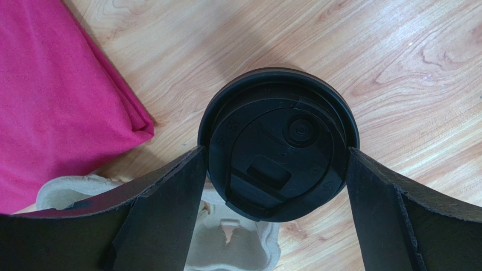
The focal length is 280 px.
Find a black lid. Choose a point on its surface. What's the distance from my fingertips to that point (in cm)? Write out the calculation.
Where the fingertips would meet: pixel (275, 155), depth ≈ 14.9 cm
Black lid: pixel (279, 132), depth ≈ 13.3 cm
Forward = object depth − fingertip depth = 13.3 − 14.9 = -1.6 cm
Right of the fingertips ≈ 0.2 cm
Down from the fingertips ≈ -1.3 cm
Total distance = √(forward² + right² + down²) = √((-1.6)² + 0.2² + (-1.3)²) = 2.1 cm
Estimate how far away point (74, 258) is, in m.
0.06
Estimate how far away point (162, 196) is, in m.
0.09
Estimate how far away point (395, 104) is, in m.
0.24
